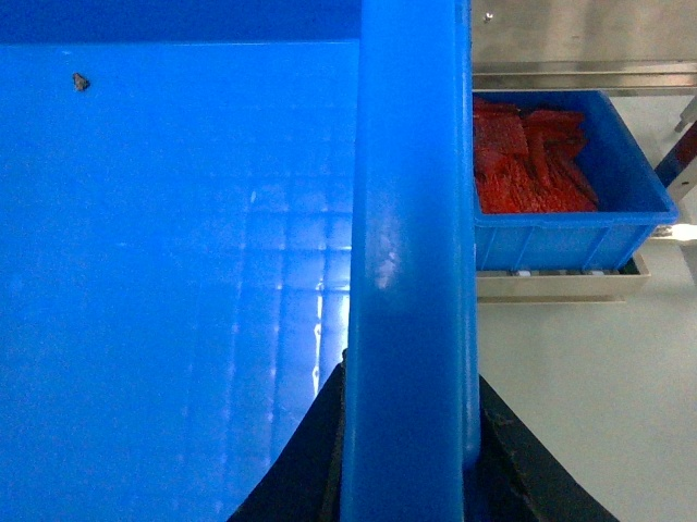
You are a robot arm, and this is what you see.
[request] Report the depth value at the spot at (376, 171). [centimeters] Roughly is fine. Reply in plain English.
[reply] The z-distance from the camera to the spot at (376, 171) is 7 centimeters.
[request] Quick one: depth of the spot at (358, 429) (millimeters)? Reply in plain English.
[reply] Looking through the camera, the spot at (358, 429) is about 61 millimeters away.
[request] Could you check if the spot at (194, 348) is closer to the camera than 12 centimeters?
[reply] no
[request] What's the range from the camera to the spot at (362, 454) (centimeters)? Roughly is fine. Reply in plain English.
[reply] Relative to the camera, the spot at (362, 454) sits at a depth of 6 centimeters.
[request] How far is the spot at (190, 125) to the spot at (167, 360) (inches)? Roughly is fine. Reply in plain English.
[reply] The spot at (190, 125) and the spot at (167, 360) sit about 5 inches from each other.
